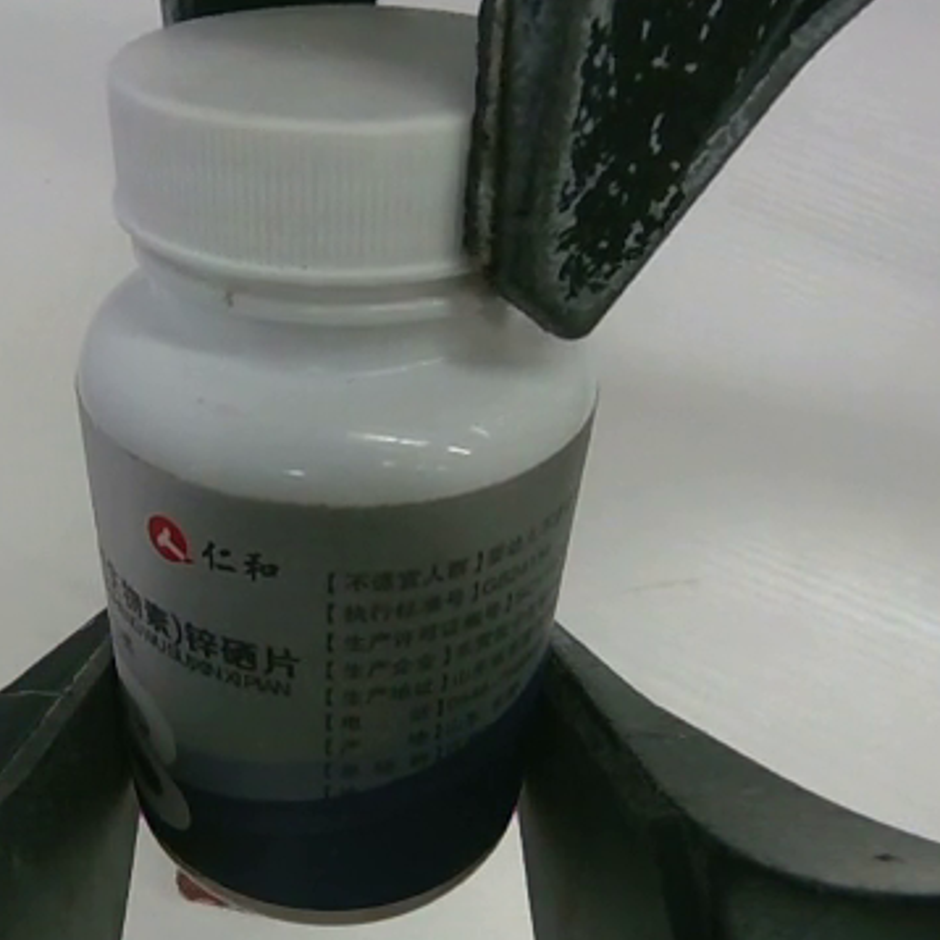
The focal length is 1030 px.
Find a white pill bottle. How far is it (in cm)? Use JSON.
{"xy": [334, 534], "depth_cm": 8.3}
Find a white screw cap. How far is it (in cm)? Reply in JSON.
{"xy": [303, 127], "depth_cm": 7.2}
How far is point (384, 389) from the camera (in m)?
0.081
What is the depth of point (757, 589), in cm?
37.0
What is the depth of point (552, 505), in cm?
9.3
